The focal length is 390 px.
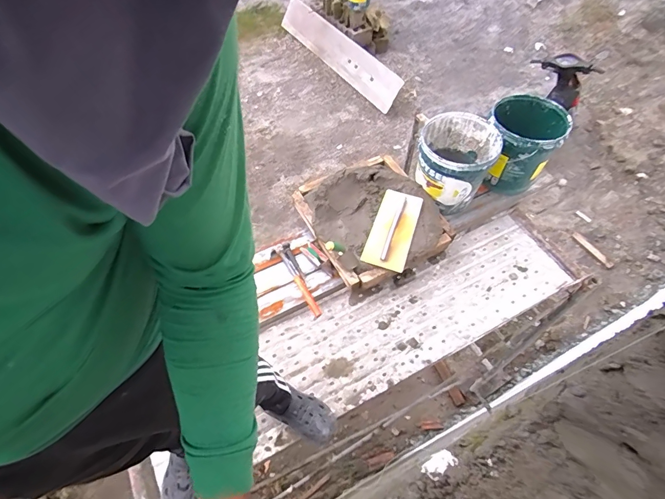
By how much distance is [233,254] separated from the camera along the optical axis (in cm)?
34.8

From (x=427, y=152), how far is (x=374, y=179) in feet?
0.784

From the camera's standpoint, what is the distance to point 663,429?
380 millimetres

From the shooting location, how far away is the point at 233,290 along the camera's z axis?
0.373m

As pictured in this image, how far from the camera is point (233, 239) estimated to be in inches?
13.35

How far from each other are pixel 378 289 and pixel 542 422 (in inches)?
41.39

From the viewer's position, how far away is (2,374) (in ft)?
0.903

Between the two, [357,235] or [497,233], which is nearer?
[357,235]

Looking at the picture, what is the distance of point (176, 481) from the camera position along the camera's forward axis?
1142 mm

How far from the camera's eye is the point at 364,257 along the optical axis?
1.487 metres

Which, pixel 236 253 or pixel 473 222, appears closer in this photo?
pixel 236 253

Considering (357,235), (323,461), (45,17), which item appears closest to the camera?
(45,17)

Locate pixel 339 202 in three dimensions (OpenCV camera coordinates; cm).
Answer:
(2.9, -19.3, 158.6)

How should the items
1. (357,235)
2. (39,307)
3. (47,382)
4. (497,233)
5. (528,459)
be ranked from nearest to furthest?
(39,307) → (47,382) → (528,459) → (357,235) → (497,233)

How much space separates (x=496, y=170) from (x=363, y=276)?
2.496 feet

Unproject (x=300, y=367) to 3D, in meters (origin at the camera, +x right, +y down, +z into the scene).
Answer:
(-0.115, 0.419, 1.391)

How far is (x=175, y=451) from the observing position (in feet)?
3.607

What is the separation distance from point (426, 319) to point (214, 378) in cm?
122.3

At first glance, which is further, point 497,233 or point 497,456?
point 497,233

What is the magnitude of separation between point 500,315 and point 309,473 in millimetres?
1726

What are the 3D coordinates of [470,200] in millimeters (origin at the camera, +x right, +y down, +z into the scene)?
(581, -207, 1654)

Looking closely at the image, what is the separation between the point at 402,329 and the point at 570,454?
0.994 metres

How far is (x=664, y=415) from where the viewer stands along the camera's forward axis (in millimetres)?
364
